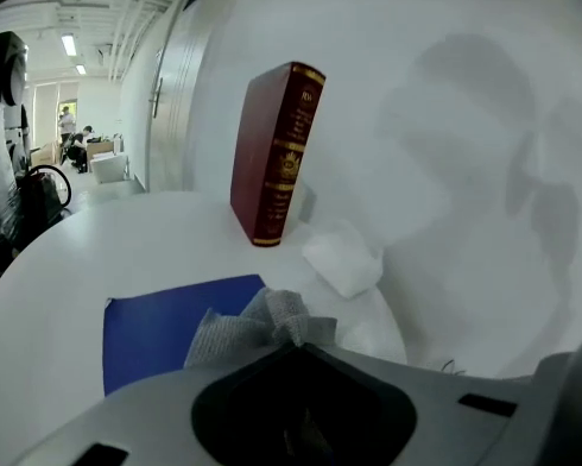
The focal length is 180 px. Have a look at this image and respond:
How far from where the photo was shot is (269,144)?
191 millimetres

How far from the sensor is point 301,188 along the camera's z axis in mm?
446

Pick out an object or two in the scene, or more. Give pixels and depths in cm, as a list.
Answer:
- blue book [157,329]: 10.8 cm

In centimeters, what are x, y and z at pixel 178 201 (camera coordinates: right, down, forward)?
(-21.0, -6.3, 30.9)

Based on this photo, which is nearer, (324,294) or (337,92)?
(324,294)

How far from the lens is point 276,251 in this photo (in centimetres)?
25.2

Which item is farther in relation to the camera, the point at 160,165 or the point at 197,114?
the point at 160,165

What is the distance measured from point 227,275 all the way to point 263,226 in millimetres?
80

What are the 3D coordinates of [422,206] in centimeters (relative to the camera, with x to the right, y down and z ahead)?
(23.8, -5.4, 28.6)

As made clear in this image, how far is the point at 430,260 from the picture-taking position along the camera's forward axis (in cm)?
28.7

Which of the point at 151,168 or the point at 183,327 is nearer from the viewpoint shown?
the point at 183,327

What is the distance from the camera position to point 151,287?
0.463ft

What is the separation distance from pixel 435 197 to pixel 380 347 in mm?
273

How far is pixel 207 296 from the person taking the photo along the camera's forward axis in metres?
0.152

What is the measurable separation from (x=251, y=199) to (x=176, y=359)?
198 millimetres

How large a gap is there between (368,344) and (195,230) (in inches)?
10.36

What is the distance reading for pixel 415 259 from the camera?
306 millimetres

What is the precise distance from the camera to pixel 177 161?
89.3 centimetres
